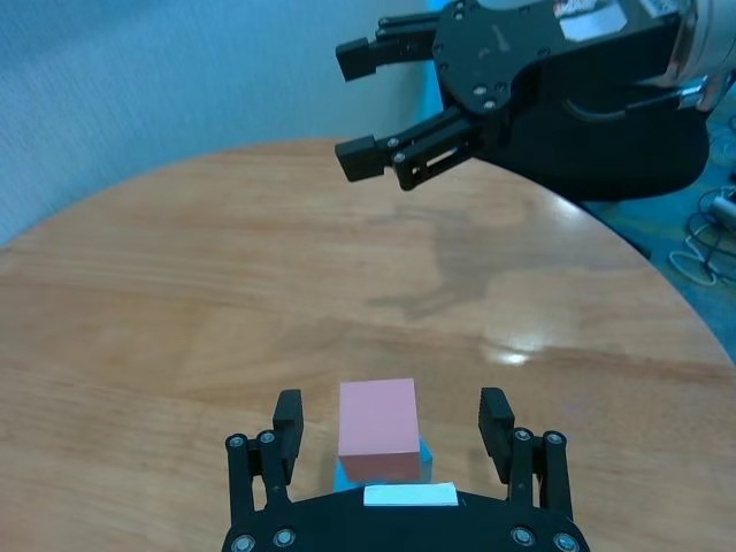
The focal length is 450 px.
What's the camera depth reading for the pink block at 380,427? [mm]

About 164 mm

Point 550,113 — depth? [mm]

About 1082 mm

Estimate the distance between the camera and point 77,407. [mm]

About 288 mm

From where this photo was taken, how far away is point 339,506? [mm]

About 104 mm

For this image, determine the depth of point 495,47. [mm]

About 200 mm

For this photo, is point 363,25 or point 292,422 closer to the camera?

Point 292,422

